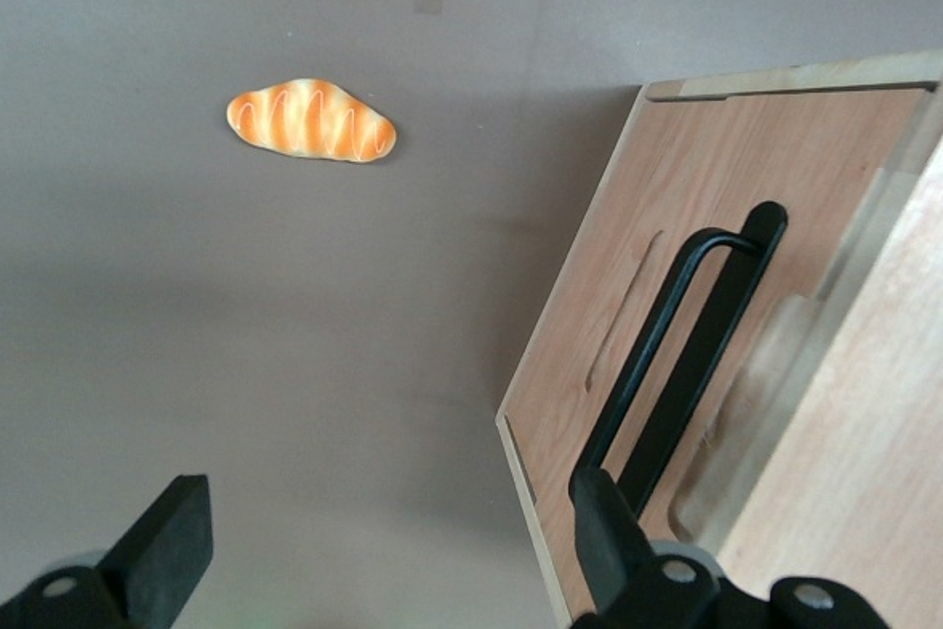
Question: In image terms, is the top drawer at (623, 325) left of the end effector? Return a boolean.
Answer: false

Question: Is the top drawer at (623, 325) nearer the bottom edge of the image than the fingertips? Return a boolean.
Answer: false

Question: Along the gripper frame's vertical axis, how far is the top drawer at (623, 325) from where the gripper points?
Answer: down by 3.6 cm

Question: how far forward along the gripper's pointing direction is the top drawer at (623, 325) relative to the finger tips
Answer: roughly 24.6 cm

